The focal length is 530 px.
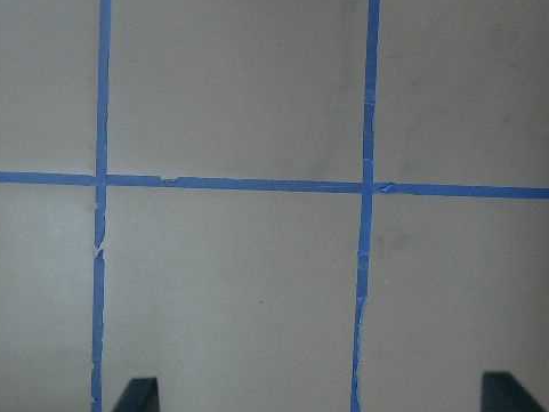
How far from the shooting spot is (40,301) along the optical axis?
493 millimetres

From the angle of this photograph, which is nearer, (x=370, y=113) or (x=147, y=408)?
(x=147, y=408)

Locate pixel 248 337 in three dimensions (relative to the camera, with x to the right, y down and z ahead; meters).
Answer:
(-0.024, 0.121, 0.493)

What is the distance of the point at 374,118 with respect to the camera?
47.5cm

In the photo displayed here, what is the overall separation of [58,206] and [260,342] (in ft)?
0.735

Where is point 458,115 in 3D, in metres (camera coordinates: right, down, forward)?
(0.165, -0.081, 0.474)

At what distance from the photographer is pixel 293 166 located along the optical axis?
18.89 inches

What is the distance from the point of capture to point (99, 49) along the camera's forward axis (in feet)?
1.555

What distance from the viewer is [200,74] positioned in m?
0.475

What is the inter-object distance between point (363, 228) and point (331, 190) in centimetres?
4.6

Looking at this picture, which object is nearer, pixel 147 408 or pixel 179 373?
pixel 147 408

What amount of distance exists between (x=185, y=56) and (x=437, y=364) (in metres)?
0.364

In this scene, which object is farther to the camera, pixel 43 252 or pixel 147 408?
pixel 43 252

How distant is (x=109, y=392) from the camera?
0.499 metres

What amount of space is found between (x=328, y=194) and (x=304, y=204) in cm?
2.4

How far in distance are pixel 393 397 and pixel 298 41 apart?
338mm

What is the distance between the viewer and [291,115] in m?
0.476

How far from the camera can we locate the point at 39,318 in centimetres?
49.4

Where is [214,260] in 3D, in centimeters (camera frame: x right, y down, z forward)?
(-5.5, 5.0, 48.7)

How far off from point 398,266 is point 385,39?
20.5 cm

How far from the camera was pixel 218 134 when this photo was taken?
478mm
